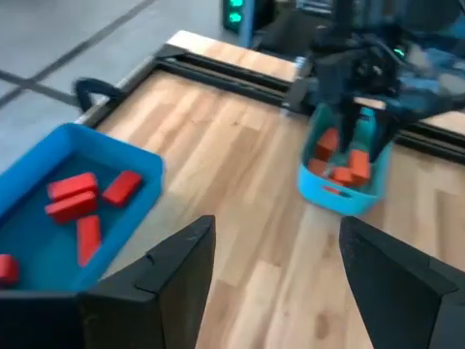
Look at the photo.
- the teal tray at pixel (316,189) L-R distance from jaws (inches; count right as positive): 3.3
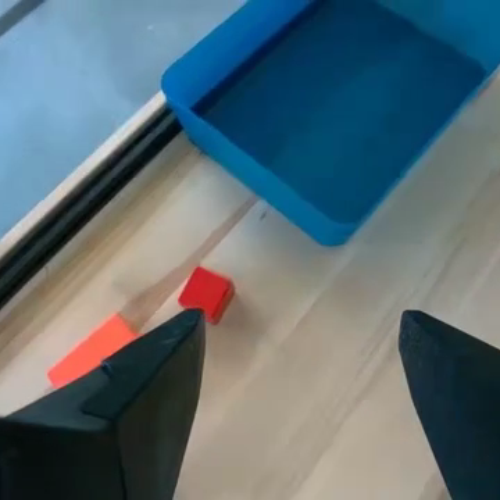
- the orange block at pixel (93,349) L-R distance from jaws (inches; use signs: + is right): -5.1
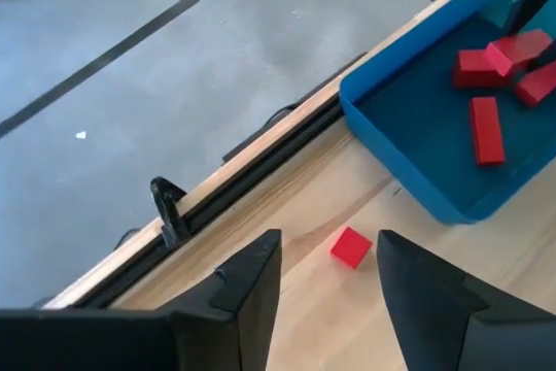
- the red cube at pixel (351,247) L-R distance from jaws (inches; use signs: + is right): 1.3
